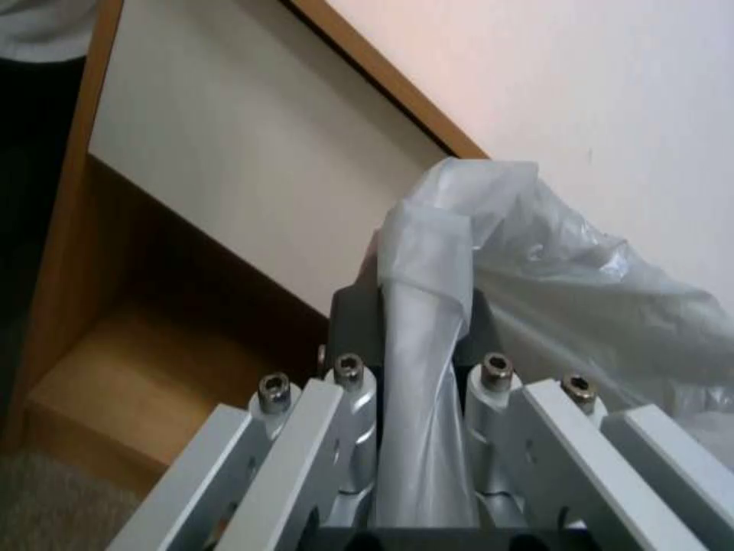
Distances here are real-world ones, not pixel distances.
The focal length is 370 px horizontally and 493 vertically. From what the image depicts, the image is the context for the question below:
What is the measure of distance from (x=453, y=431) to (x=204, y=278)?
59.4cm

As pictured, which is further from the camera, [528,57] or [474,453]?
[528,57]

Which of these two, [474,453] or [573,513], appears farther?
[474,453]

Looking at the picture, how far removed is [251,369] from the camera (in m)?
0.553

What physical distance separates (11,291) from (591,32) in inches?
32.49

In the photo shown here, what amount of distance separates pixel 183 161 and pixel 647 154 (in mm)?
684

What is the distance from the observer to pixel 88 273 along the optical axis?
0.370 meters

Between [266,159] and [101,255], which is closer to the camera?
[266,159]

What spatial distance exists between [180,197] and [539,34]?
20.55 inches

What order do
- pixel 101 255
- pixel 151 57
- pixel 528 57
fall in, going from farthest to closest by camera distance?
pixel 528 57
pixel 101 255
pixel 151 57

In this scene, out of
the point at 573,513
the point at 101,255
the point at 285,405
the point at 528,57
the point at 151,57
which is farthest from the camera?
the point at 528,57

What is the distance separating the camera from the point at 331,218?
0.284 m

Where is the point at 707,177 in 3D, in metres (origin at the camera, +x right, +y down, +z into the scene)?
(0.570, -0.124, 0.619)

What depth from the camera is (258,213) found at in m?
0.281

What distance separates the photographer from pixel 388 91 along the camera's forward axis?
0.246 m

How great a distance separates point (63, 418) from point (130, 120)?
10.05 inches

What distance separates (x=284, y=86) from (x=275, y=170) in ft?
0.146

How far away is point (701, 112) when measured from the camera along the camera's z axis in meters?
0.586

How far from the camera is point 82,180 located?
286 mm

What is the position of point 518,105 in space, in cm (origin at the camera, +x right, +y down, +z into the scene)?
(23.1, -19.6, 57.2)

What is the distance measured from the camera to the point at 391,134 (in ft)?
0.869

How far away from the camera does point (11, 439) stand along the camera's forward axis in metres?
0.365

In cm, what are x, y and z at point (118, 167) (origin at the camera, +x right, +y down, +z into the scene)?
(-18.3, -5.9, 27.0)
